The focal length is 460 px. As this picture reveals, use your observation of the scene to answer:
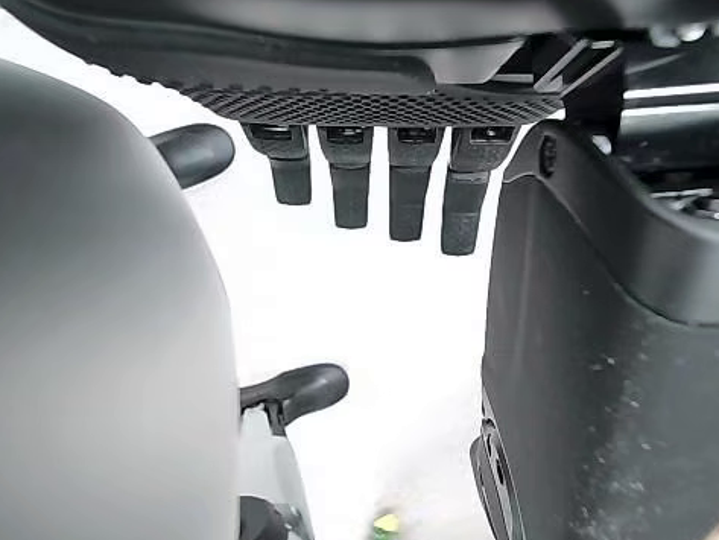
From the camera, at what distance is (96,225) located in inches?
5.69

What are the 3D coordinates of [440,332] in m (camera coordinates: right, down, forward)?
(0.124, 0.094, 0.700)

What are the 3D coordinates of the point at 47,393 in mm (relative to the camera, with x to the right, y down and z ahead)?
(-110, 43, 169)

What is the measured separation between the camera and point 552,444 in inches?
2.93

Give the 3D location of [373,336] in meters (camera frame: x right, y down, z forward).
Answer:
(0.022, 0.097, 0.676)

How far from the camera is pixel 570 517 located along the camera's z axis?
0.074 m

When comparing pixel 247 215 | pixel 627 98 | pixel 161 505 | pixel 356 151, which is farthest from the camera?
pixel 247 215

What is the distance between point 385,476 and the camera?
709 mm

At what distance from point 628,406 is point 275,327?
602mm

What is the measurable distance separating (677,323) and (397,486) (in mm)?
739

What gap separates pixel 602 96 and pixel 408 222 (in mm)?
108

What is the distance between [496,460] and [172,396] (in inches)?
4.49

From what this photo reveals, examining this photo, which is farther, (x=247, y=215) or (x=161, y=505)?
(x=247, y=215)

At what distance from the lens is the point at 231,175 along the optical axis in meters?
0.602

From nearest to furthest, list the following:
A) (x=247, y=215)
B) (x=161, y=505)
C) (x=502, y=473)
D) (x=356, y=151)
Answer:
(x=502, y=473), (x=356, y=151), (x=161, y=505), (x=247, y=215)

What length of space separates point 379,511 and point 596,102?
763 millimetres

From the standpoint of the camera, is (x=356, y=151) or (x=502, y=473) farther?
(x=356, y=151)

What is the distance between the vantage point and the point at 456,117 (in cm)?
8.2

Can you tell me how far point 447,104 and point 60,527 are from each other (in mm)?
184

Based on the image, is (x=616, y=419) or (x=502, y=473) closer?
(x=616, y=419)

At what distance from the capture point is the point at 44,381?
6.67 inches

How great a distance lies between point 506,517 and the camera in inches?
3.75

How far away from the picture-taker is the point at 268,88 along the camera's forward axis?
6.8 centimetres
